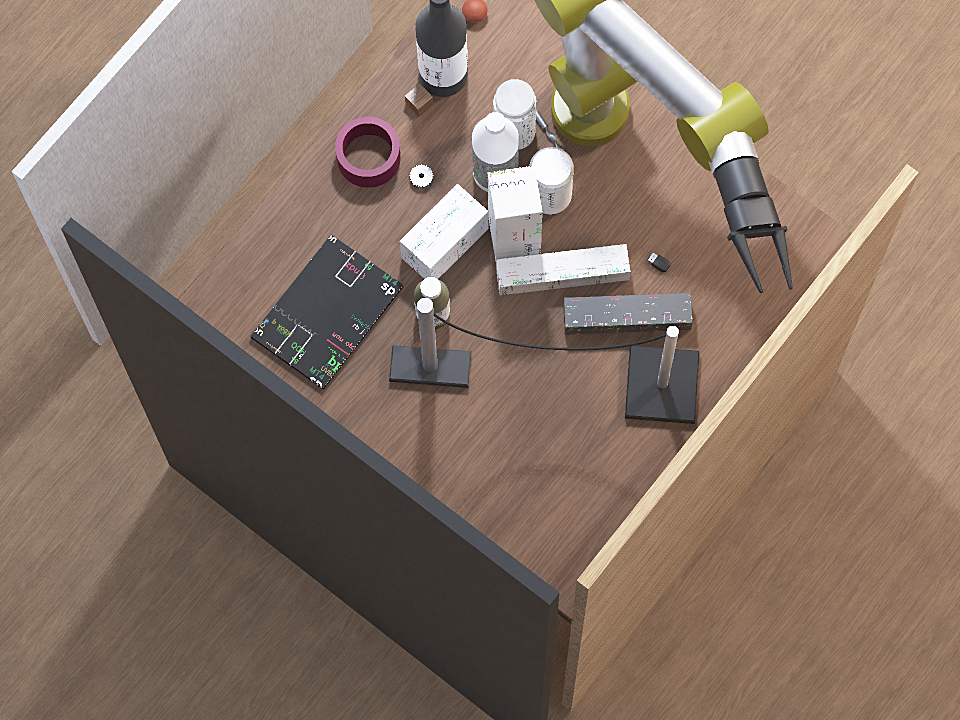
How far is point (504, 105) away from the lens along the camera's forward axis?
4.14 metres

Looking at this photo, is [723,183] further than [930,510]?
No

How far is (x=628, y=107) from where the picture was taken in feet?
13.97

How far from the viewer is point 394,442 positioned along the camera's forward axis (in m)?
4.14

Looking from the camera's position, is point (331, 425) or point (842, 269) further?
point (842, 269)

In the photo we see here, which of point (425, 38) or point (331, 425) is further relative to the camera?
point (425, 38)

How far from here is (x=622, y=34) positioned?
3956 mm

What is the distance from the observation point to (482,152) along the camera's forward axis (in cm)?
411.2

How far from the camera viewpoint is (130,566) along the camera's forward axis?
187.45 inches

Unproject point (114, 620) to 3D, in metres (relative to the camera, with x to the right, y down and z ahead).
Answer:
(-0.623, 0.444, 4.735)

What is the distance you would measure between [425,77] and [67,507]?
3.531 feet

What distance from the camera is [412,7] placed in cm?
505.6

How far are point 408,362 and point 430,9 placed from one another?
52.7cm

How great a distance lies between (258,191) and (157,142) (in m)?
0.51

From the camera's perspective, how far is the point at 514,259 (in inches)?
164.60

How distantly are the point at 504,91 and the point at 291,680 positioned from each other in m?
1.15

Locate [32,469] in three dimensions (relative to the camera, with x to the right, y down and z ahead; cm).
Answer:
(-77.5, 19.0, 481.2)
